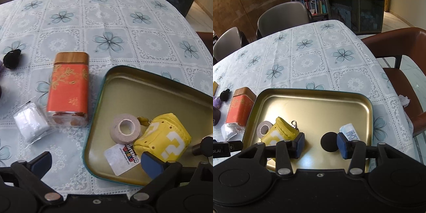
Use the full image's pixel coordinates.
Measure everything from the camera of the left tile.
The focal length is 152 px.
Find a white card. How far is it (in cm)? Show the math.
Pixel: (120, 158)
Opposite edges: (115, 144), (128, 170)
Apparent size = sqrt((128 - 115)^2 + (170 - 144)^2) = 29 px
Physical size ≈ 5.0 cm
Distance from the camera = focal length * physical size / apparent size = 152 * 5.0 / 29 = 26.2 cm
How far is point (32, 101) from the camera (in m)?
0.278
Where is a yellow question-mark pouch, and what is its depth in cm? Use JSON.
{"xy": [165, 139], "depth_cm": 19.5}
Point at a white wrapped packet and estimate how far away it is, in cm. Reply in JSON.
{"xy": [31, 122], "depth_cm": 23.6}
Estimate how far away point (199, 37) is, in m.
0.393
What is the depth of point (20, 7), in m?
0.406
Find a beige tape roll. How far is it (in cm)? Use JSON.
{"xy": [125, 128], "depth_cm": 25.1}
